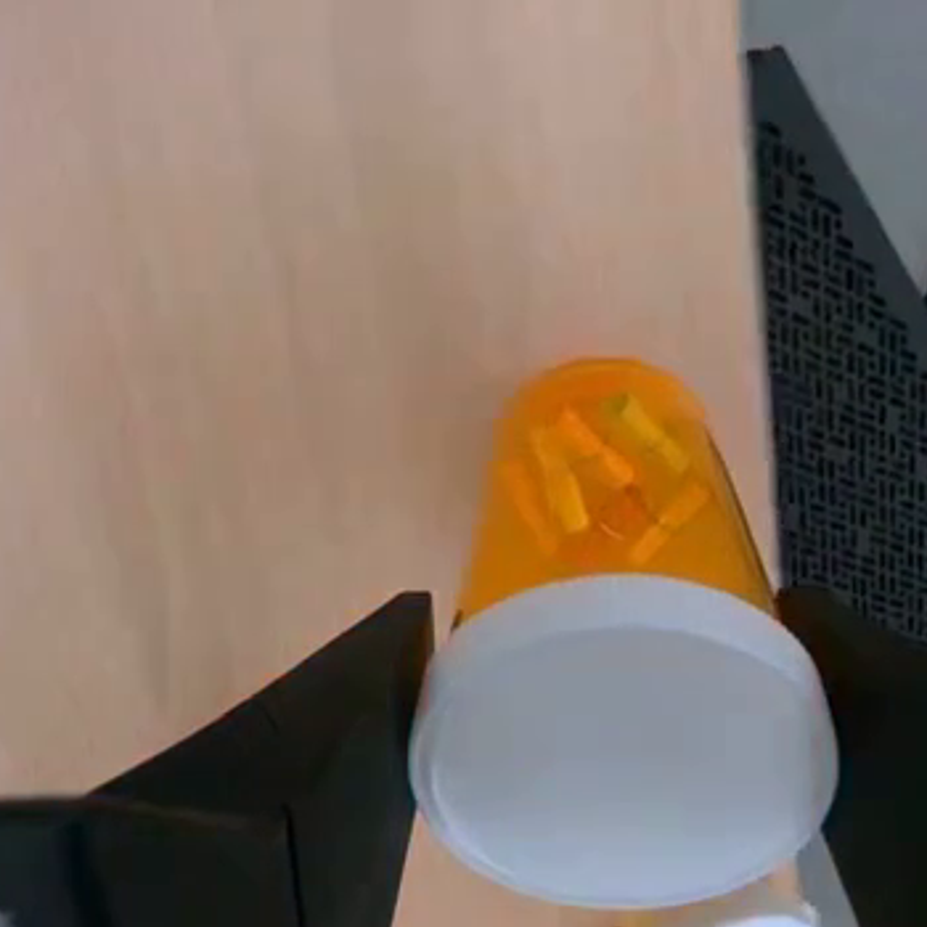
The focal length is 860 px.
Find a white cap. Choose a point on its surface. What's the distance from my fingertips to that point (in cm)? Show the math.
Where the fingertips would meet: at (600, 620), depth ≈ 10.9 cm
White cap: at (623, 761), depth ≈ 8.3 cm
Ahead = object depth - fingertip depth = 8.3 - 10.9 = -2.6 cm
Right of the fingertips ≈ 0.0 cm
Down from the fingertips ≈ 0.9 cm
Total distance = sqrt(ahead^2 + right^2 + down^2) = sqrt((-2.6)^2 + 0.0^2 + 0.9^2) = 2.8 cm
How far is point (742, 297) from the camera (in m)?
0.151
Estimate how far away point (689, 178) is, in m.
0.142
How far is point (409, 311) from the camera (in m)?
0.139
